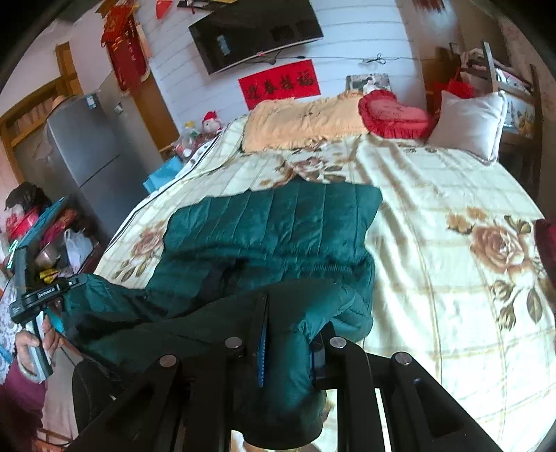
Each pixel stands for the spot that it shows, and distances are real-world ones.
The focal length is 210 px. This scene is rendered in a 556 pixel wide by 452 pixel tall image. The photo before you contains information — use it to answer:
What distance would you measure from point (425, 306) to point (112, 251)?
97.7cm

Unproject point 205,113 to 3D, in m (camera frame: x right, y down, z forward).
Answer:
(-0.547, -0.976, 1.283)

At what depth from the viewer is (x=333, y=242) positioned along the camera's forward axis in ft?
0.972

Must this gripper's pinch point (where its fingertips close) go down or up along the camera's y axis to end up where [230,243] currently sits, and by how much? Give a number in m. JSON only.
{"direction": "up", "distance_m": 0.042}

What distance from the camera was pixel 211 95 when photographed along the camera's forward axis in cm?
117.2

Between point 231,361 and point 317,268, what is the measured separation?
24.6 centimetres

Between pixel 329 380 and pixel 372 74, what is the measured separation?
54.14 inches

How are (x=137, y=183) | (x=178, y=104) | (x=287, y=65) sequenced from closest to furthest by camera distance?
(x=287, y=65), (x=178, y=104), (x=137, y=183)

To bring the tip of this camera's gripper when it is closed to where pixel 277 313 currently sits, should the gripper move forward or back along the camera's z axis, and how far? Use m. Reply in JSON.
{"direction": "back", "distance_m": 0.021}

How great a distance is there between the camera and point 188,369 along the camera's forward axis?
2.73 inches

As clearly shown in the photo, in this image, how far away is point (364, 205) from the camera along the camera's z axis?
13.12 inches

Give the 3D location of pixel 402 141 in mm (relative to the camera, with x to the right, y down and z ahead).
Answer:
(524, -449, 726)

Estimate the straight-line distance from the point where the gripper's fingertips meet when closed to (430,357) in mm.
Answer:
212

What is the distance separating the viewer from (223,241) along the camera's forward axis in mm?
352

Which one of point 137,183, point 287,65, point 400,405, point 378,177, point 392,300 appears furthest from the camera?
point 137,183

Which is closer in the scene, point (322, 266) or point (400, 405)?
point (400, 405)

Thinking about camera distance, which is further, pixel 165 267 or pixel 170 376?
pixel 165 267

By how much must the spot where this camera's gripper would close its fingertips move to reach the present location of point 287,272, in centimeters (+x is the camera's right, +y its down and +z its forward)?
(1.0, 0.3, 19.4)

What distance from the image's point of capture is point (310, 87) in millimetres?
1027

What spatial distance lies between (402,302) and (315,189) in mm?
242

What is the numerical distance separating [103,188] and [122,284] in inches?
54.85

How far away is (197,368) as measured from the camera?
71 mm

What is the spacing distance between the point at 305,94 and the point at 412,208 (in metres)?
1.102

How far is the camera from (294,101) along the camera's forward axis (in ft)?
3.545

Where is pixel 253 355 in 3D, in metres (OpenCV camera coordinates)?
(-0.010, 0.042, 0.075)

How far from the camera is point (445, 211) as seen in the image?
0.338 m
